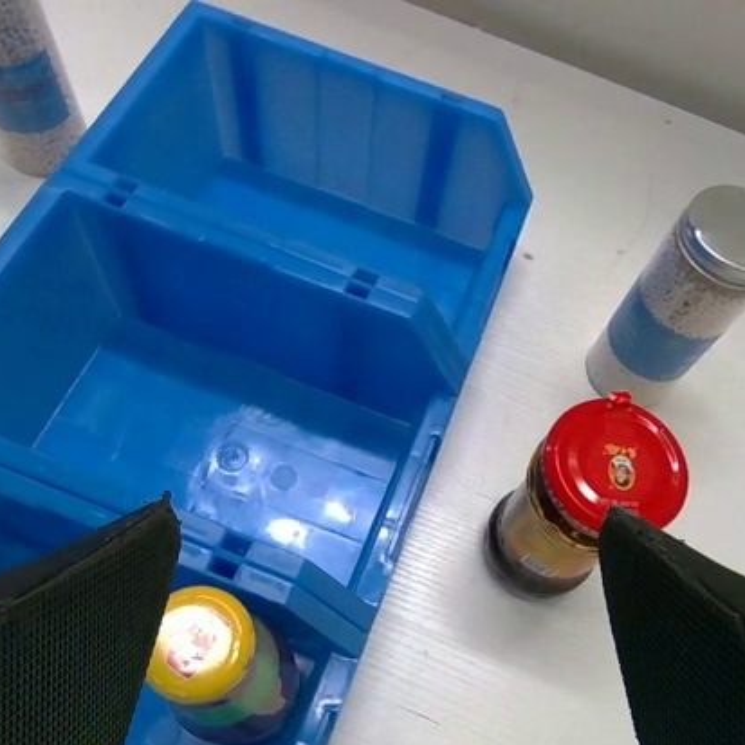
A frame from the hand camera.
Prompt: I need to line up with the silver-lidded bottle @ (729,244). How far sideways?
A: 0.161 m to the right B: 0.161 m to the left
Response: A

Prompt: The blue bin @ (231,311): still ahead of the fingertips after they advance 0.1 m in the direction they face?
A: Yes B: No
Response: A

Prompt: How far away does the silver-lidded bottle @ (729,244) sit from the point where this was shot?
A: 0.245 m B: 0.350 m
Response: B

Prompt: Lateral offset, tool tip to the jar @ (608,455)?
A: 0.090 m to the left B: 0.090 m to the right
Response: B

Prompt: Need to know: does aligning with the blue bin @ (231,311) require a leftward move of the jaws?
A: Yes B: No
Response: A

